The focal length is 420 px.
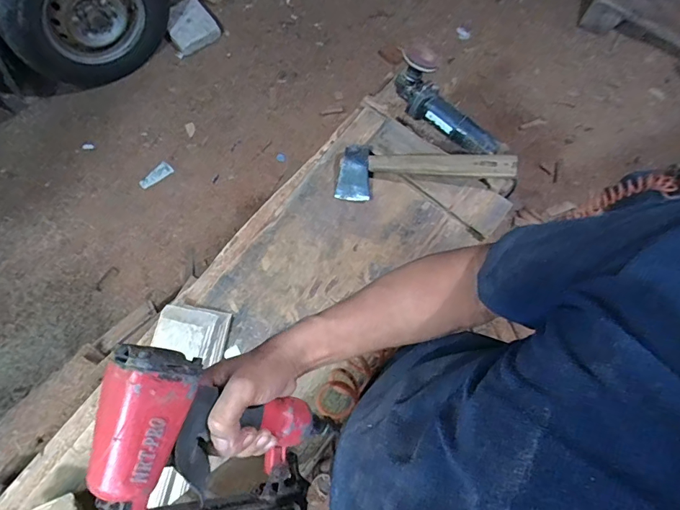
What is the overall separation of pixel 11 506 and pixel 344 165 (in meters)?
0.920

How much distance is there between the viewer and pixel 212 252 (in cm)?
176.5

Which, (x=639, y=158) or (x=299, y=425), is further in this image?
(x=639, y=158)

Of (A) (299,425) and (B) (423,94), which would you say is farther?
(B) (423,94)

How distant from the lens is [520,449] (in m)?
0.239

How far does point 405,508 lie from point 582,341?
0.188 meters

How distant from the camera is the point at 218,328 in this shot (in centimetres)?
80.4

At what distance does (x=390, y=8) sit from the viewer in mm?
2218

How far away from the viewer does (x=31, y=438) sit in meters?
1.168

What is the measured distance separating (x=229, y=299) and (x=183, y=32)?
65.89 inches

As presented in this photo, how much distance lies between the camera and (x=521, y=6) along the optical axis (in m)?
2.340

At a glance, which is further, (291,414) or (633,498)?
(291,414)

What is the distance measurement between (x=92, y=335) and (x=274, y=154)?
1.048m

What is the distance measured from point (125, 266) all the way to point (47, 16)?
3.194ft

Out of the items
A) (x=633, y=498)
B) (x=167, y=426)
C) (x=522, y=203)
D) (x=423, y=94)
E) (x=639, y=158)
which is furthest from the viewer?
(x=639, y=158)

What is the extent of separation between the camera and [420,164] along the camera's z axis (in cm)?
86.4

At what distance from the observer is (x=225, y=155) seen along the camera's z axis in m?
1.870

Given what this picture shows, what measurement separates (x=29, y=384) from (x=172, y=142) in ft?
3.659

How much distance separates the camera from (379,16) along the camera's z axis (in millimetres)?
2157

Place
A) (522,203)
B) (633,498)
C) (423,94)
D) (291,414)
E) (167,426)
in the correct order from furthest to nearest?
(522,203) > (423,94) > (291,414) > (167,426) > (633,498)

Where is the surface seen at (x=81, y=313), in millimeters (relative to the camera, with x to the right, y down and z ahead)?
(-1047, 237, 1707)

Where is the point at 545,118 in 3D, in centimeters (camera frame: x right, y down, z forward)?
(96.2, -63.8, 197.4)

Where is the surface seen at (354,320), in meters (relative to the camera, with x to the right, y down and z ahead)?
(0.015, 0.066, 0.429)
